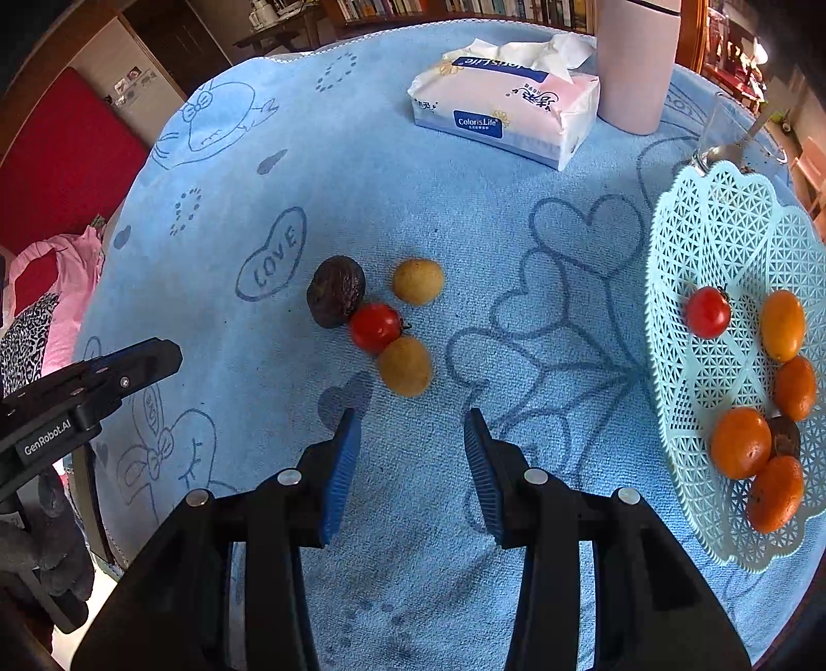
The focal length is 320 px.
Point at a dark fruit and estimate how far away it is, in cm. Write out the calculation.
Location: (336, 287)
Endpoints: (319, 324), (352, 259)
Size in pixels = sqrt((352 - 319)^2 + (324 - 259)^2) = 73 px
Real size ≈ 4.1 cm
Depth = focal length * real size / size in pixels = 320 * 4.1 / 73 = 18.0 cm
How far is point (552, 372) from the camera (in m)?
0.144
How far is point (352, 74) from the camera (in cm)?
27.4
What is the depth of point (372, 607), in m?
0.128
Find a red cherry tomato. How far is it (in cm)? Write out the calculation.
Location: (374, 324)
Endpoints: (356, 345), (393, 308)
Size in pixels = sqrt((393 - 356)^2 + (345 - 308)^2) = 52 px
Real size ≈ 2.7 cm
Depth = focal length * real size / size in pixels = 320 * 2.7 / 52 = 16.6 cm
